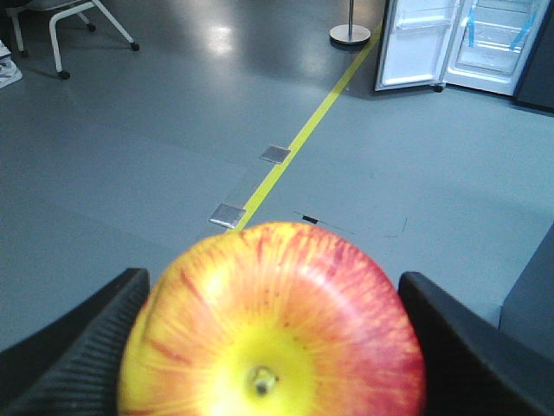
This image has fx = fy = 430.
- From the viewpoint of this shot, is the point at x=352, y=172 under 300 centimetres away? True or false?
- True.
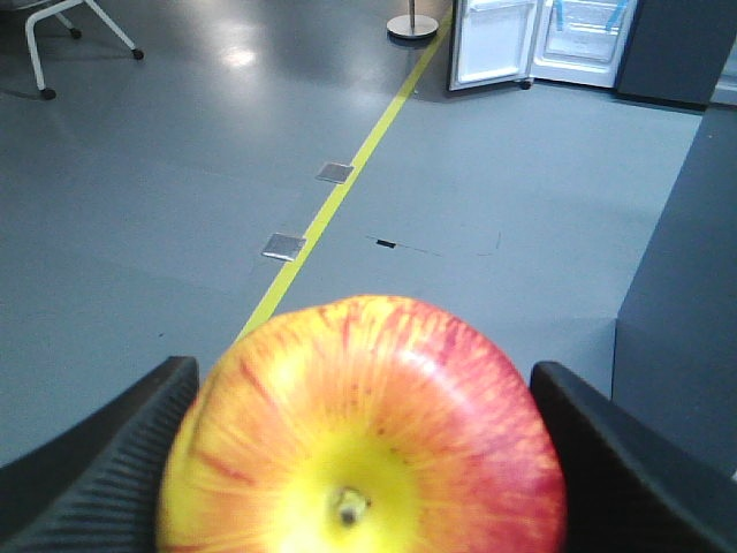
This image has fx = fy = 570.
- From the viewpoint of this shot, is the point at x=699, y=196 under 50 centimetres away? True or false?
- False.
